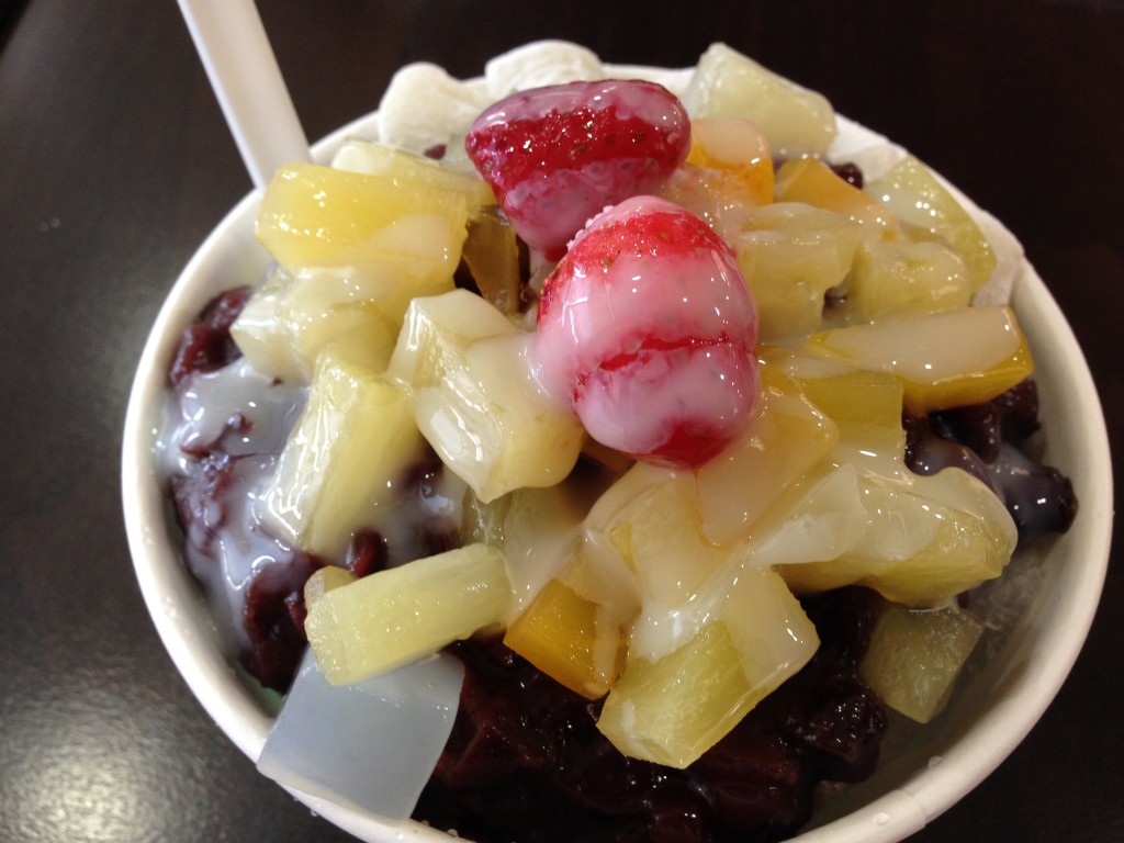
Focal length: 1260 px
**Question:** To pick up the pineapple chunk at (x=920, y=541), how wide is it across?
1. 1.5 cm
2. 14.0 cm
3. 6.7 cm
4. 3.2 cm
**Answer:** 1.

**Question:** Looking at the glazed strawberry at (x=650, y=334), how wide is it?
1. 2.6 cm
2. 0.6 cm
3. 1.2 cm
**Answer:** 1.

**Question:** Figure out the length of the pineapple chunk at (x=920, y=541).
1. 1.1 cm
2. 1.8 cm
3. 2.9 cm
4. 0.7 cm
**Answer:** 3.

